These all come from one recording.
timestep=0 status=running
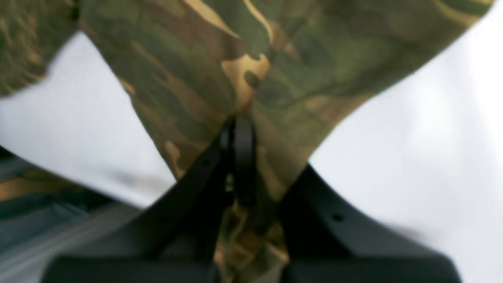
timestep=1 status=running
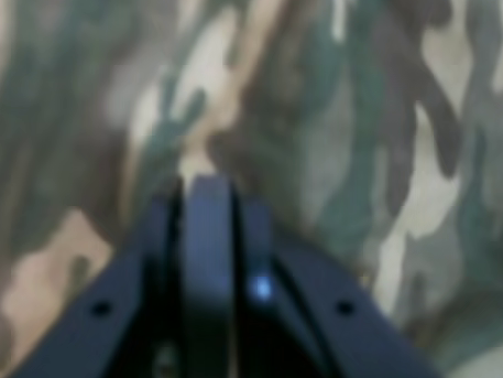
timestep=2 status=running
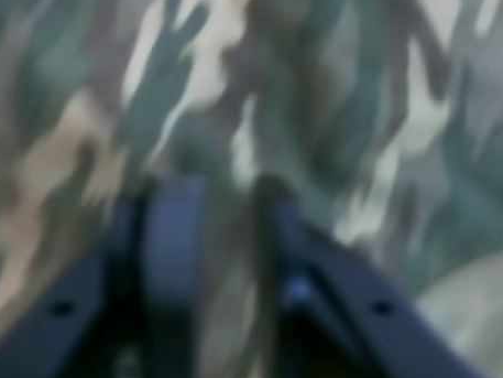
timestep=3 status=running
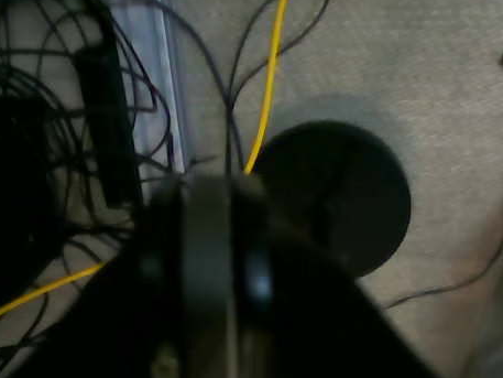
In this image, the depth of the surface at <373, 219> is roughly 718 mm.
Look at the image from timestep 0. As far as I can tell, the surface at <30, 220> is 681 mm from the camera.
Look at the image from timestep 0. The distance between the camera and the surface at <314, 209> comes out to 61 mm.
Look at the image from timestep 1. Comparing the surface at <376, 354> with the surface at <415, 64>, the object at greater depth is the surface at <415, 64>.
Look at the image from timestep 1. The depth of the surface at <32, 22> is 211 mm.
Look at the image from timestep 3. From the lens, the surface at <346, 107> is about 697 mm away.
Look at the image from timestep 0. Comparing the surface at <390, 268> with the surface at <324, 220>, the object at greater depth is the surface at <324, 220>.
